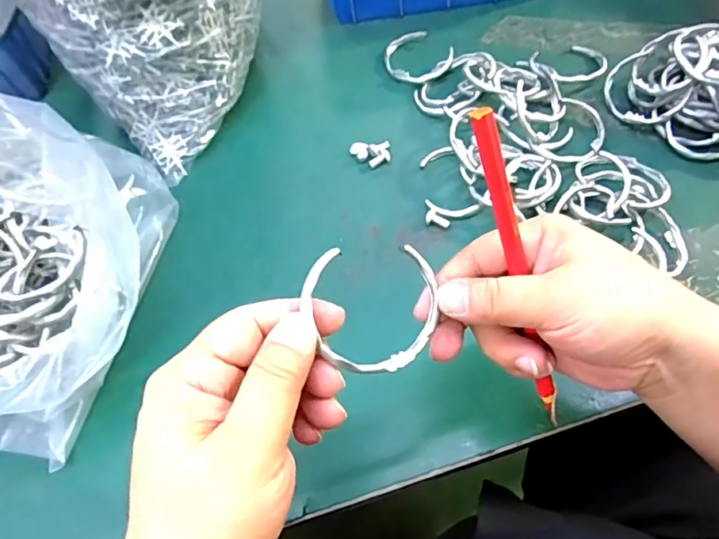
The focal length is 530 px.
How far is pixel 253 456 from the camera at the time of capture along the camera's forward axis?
0.600 ft

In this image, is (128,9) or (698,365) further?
(128,9)

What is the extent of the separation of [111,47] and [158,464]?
333 mm

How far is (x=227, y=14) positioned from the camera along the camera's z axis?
416mm

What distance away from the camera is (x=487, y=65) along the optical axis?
447mm

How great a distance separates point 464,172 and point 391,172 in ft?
0.201

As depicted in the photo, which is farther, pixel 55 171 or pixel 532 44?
pixel 532 44

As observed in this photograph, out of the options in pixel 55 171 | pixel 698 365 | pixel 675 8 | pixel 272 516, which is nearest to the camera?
pixel 272 516

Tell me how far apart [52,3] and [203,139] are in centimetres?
13.1

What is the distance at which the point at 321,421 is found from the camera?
0.735 ft

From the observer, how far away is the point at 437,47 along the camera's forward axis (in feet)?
1.597

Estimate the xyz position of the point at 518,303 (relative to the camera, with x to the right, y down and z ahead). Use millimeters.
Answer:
(68, 14, 224)

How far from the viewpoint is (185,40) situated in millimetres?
410

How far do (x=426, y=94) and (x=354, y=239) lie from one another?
0.513 feet

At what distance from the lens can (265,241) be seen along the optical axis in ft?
1.340

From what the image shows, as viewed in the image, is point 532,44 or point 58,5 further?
point 532,44

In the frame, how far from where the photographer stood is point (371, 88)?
47.3 cm

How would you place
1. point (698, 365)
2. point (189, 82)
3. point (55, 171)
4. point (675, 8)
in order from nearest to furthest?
point (698, 365), point (55, 171), point (189, 82), point (675, 8)

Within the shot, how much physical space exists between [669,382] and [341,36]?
0.432 metres

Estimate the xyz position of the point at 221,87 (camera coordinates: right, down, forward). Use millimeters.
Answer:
(-112, -149, 444)

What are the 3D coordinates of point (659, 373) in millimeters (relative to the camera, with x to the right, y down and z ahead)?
(131, 45, 224)

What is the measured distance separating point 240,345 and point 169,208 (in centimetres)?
24.2

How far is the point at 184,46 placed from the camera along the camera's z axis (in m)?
0.409
